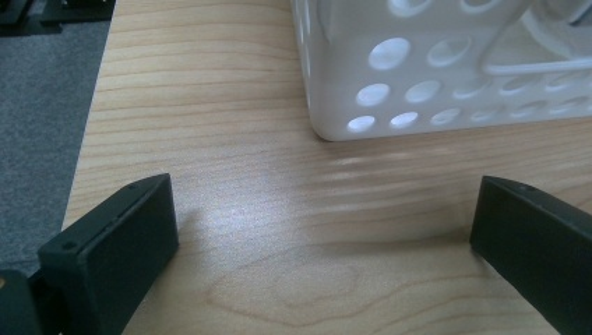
what's the gap in depth from the point at (475, 246) to the point at (249, 17)
A rough figure will do. Answer in a sentence.
Answer:
Subtracting the depth of the point at (475, 246) from that of the point at (249, 17) gives 56 mm.
For the point at (74, 57) and the point at (117, 67), how much farther from the camera is the first? A rough figure will do. Answer in a sentence.
Answer:
The depth offset of the point at (74, 57) relative to the point at (117, 67) is 857 mm.
Let me know whether the point at (162, 67) is farther from the camera than 300 mm.
Answer:
no
does the point at (198, 318) exceed 50 mm in distance from the camera
Answer:
yes
What depth would a depth sensor at the camera report for the point at (288, 274)? A rough figure will do. Answer in a sentence.
Answer:
The point at (288, 274) appears at a camera distance of 100 mm.
Measure how far the point at (74, 57) and the point at (249, 17) are from each other. A rough figure will do. Answer in a sentence.
Answer:
The actual distance between the point at (74, 57) and the point at (249, 17) is close to 1139 mm.
